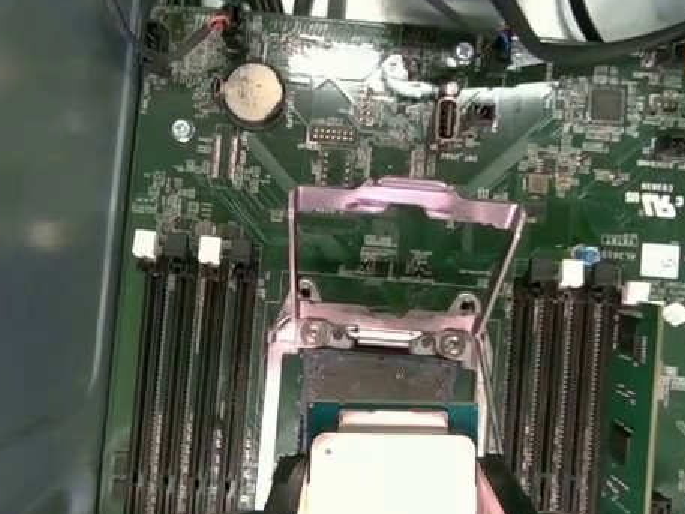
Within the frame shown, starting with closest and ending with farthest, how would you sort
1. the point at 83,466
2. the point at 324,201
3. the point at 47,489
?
1. the point at 324,201
2. the point at 47,489
3. the point at 83,466

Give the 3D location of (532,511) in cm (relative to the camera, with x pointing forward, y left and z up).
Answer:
(12.1, -3.9, -5.2)

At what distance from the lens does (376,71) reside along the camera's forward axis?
0.205 metres

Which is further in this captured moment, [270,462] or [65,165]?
[270,462]

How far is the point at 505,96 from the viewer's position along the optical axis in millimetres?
205

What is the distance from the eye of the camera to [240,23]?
193 millimetres

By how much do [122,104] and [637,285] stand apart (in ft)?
0.580

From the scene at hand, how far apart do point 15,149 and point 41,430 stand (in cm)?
7.8

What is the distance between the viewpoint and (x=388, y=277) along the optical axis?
205mm

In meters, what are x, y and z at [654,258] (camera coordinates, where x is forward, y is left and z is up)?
(0.204, -0.109, -0.001)

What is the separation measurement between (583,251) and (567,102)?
0.053 metres

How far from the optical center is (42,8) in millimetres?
144

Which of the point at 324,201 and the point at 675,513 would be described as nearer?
the point at 324,201

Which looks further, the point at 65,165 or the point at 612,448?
the point at 612,448

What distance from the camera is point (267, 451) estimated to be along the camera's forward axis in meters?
0.203

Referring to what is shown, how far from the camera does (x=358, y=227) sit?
205 millimetres

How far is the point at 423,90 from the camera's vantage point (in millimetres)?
205

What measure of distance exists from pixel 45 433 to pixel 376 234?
0.116m

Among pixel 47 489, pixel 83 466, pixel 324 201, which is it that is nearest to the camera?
pixel 324 201

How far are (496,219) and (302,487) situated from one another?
0.266 feet

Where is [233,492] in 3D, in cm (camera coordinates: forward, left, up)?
(20.3, 3.7, -7.9)

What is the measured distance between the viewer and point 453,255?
0.671 ft

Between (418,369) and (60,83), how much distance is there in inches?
5.43
